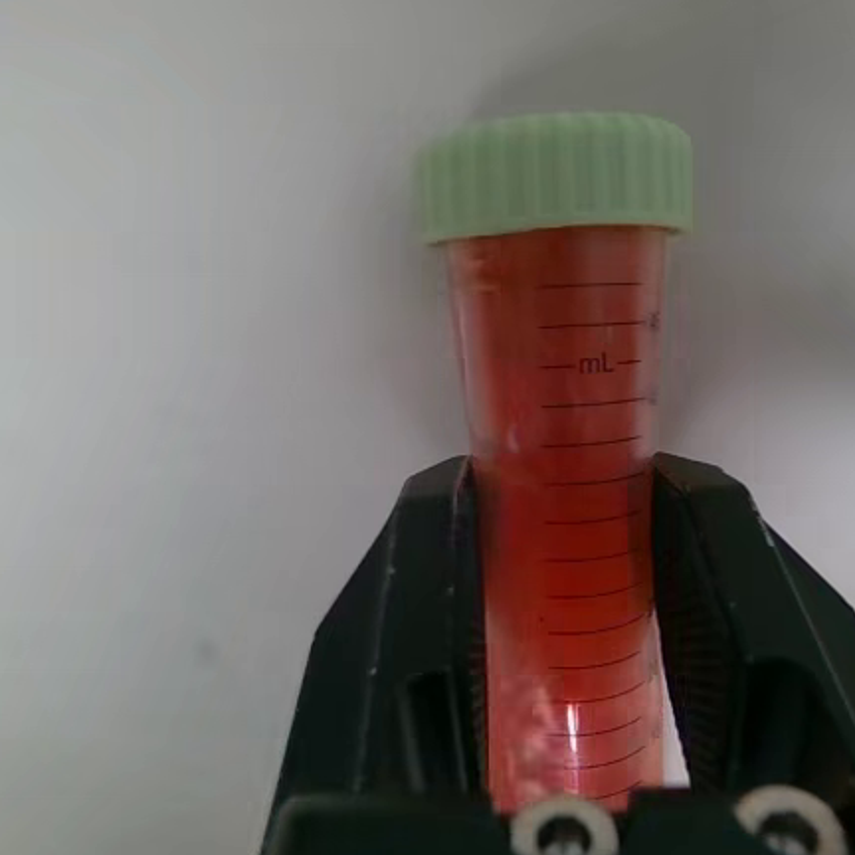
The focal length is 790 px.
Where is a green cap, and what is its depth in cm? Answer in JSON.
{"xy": [543, 171], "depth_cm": 8.0}
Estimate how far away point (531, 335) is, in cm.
8.6
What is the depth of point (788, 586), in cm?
7.0
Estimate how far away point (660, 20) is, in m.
0.10
